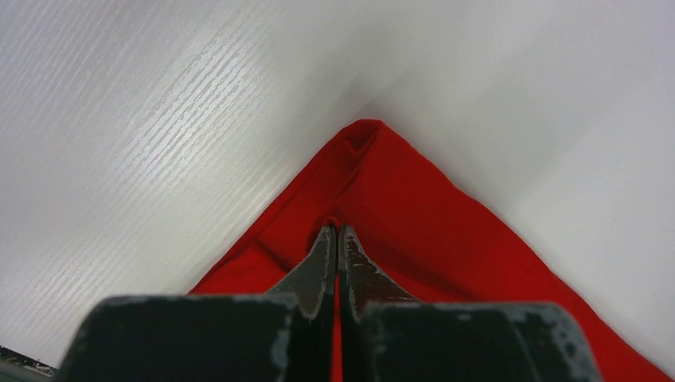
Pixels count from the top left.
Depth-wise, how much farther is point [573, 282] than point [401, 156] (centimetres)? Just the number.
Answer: 6.2
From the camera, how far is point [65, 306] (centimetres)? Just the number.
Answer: 19.6
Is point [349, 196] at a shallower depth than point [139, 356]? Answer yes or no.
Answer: no
